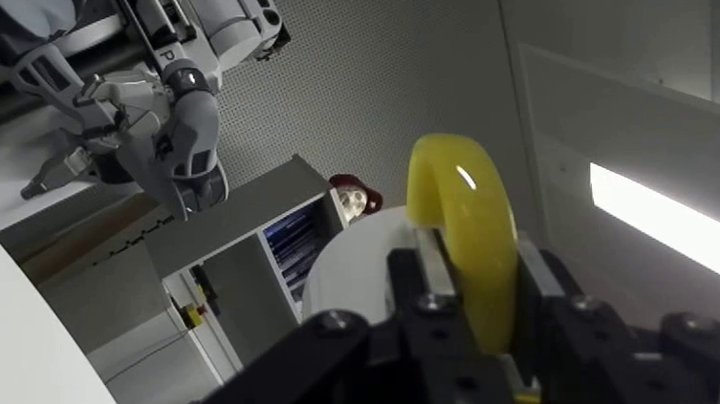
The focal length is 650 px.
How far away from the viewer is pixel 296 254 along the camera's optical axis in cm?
267.6

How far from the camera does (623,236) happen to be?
2845 millimetres

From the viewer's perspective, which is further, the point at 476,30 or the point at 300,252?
the point at 476,30

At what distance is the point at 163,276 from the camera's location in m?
2.36

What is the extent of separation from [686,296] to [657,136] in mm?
808

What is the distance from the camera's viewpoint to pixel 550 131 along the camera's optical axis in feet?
9.16

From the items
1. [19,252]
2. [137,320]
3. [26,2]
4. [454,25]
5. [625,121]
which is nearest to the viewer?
[26,2]

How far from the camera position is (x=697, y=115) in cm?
203.0

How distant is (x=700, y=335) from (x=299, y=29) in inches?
109.08

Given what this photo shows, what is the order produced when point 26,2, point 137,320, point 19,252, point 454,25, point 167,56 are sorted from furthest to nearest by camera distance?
1. point 454,25
2. point 19,252
3. point 137,320
4. point 167,56
5. point 26,2

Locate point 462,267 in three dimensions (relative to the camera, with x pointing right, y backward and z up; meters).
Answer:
(0.023, -0.150, -0.015)

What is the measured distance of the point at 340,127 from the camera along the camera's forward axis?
9.667ft

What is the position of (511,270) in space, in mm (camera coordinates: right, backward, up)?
(34, -149, -16)

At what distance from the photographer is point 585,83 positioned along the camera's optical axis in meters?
2.45

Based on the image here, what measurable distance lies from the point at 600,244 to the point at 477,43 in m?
1.10

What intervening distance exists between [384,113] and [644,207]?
3.926 feet

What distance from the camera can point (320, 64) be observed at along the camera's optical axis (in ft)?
9.31

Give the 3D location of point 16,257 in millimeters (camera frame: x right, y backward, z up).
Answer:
(-1349, -2536, -218)

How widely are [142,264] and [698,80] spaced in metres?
2.13

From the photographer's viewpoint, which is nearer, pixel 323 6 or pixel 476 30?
pixel 323 6

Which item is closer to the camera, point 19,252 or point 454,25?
point 19,252

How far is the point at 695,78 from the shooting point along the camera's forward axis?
2.38m

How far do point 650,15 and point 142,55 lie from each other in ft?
5.93
